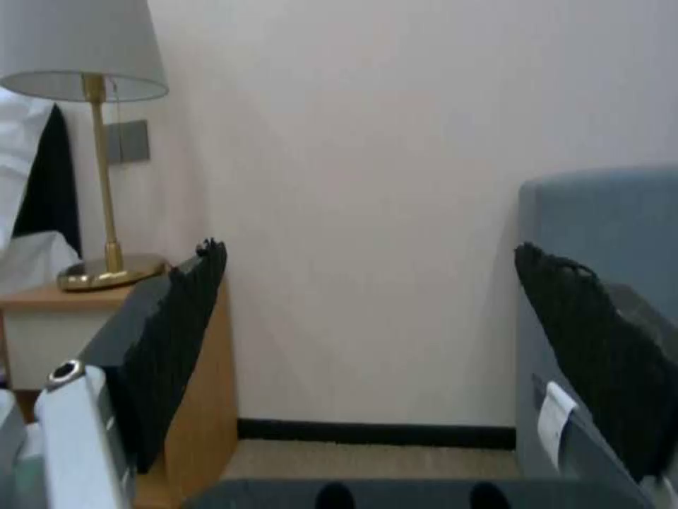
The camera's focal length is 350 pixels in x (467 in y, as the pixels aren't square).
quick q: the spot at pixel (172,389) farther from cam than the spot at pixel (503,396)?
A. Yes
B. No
B. No

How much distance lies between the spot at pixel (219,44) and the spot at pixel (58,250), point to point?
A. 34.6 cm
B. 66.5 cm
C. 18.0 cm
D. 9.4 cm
B. 66.5 cm

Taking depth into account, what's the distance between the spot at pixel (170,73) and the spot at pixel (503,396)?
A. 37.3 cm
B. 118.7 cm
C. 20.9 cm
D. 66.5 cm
B. 118.7 cm

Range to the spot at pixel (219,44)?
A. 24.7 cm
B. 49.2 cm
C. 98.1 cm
C. 98.1 cm

